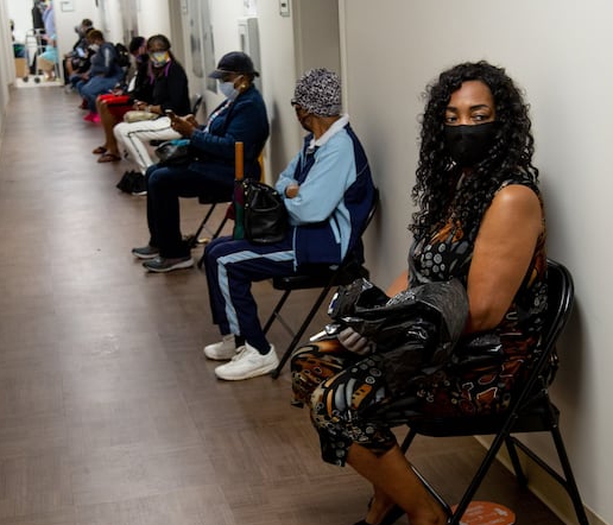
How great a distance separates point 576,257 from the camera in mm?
3033

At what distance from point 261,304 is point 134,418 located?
63.3 inches

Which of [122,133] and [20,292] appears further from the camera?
[122,133]

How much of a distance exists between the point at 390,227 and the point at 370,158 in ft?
1.28

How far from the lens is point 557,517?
3.28m

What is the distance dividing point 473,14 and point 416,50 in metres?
0.61

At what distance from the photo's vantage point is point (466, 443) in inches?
153

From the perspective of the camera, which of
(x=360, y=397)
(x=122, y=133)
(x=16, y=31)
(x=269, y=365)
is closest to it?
(x=360, y=397)

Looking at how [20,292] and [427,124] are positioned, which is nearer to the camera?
[427,124]

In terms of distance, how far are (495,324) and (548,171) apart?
57 centimetres

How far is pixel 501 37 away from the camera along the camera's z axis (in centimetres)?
336

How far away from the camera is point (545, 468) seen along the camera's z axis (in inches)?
125

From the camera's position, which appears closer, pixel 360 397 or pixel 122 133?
pixel 360 397

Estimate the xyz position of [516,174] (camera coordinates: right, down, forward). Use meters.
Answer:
(0.60, -0.25, 2.94)

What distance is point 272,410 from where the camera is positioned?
4.33 m

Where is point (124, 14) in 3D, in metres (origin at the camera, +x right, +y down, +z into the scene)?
(-2.93, -3.99, 16.55)

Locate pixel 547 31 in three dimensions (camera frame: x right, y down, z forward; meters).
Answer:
(0.72, -0.69, 3.05)

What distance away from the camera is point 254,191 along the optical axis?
467 centimetres

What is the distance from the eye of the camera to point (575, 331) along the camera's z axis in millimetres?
3102

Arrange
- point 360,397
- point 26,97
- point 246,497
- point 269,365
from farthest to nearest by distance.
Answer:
point 26,97
point 269,365
point 246,497
point 360,397

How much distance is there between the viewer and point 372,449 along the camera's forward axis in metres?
2.94

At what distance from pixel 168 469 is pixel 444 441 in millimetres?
1057

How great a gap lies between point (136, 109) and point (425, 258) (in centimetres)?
769
